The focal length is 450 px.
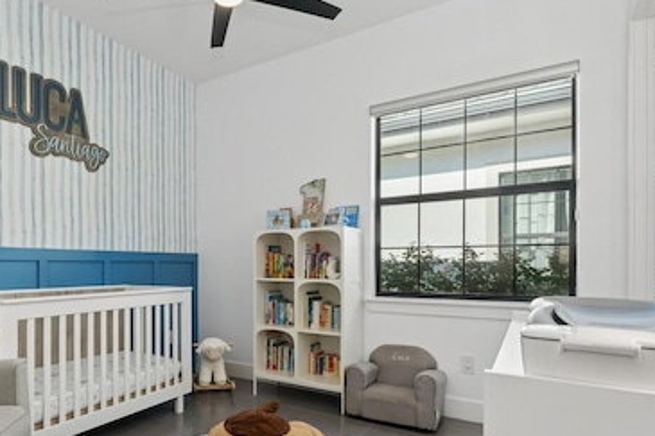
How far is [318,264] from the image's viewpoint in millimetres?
3337

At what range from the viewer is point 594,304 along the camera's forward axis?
5.26 feet

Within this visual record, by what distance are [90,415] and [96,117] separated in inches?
84.9

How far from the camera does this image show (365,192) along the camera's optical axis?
3457 millimetres

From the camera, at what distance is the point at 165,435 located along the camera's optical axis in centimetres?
236

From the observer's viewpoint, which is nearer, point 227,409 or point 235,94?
point 227,409

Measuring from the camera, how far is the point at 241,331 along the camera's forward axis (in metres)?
3.81

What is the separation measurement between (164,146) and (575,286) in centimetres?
318

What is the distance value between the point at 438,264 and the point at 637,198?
3.58 ft

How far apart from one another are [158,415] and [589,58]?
11.0 feet

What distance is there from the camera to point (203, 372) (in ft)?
10.9

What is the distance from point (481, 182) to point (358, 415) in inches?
68.5

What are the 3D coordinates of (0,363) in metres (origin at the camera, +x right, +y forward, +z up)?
(-1.41, 1.62, -0.62)

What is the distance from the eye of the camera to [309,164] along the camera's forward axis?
368 centimetres

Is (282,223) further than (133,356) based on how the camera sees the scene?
Yes

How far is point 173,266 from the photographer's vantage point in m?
3.82

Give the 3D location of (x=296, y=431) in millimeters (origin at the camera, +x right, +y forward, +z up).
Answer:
(-158, 2082, -1044)

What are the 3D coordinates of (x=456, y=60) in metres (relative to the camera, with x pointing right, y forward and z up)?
(0.78, 3.28, 1.00)

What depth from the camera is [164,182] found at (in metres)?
3.80

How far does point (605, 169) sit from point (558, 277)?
65 centimetres

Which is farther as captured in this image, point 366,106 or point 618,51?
point 366,106
